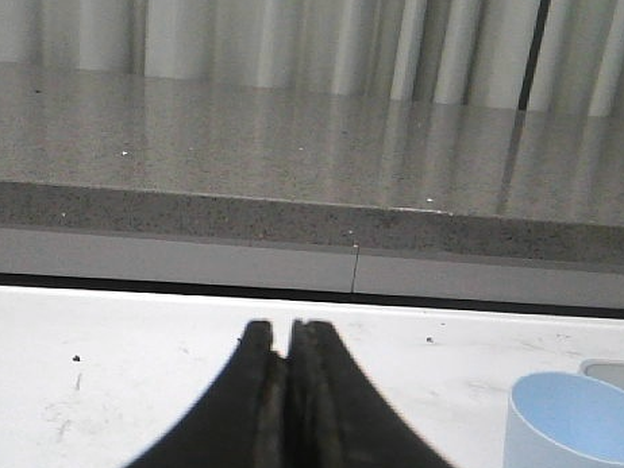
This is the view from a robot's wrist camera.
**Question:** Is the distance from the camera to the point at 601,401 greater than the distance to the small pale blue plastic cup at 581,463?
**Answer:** yes

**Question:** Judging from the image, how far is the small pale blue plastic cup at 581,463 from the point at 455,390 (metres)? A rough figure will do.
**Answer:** 0.19 m

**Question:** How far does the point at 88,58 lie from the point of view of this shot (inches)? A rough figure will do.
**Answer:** 43 in

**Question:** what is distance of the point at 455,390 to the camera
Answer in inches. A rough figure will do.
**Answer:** 20 in

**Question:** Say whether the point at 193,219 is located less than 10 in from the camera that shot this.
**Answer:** no

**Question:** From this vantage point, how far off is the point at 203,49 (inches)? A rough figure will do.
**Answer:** 45 in

